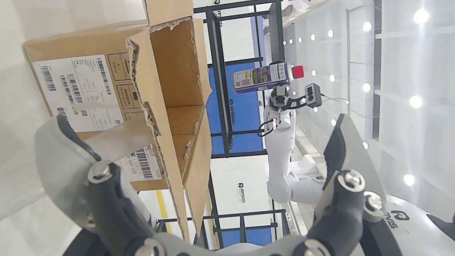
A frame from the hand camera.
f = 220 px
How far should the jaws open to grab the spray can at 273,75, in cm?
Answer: 6.2cm wide.
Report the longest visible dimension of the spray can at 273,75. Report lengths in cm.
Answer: That's around 19.4cm.
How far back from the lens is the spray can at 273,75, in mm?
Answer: The spray can at 273,75 sits about 594mm away.
